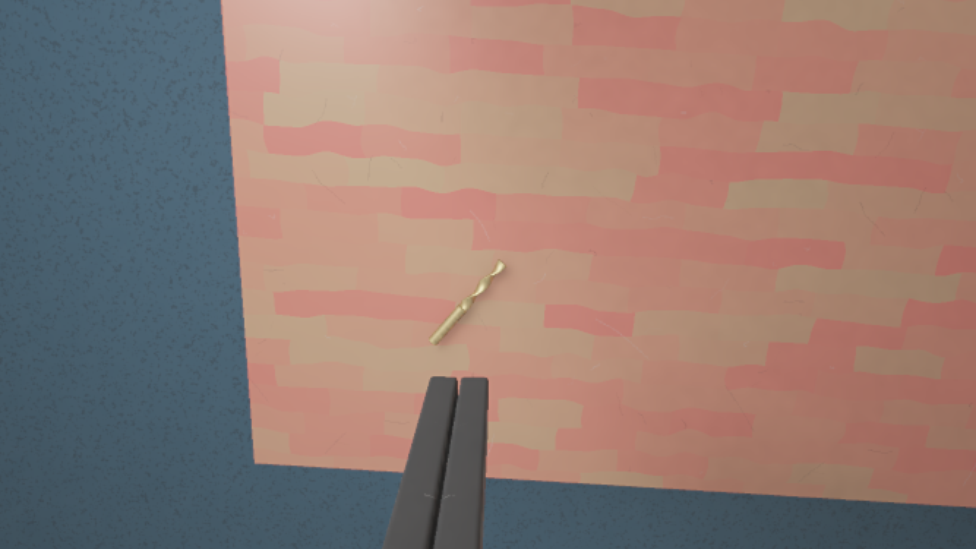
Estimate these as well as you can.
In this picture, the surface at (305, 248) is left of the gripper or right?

left

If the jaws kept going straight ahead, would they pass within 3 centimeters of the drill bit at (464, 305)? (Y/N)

N

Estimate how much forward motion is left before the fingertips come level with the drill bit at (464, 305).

22.0 centimeters

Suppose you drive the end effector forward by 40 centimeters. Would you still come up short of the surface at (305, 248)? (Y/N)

N

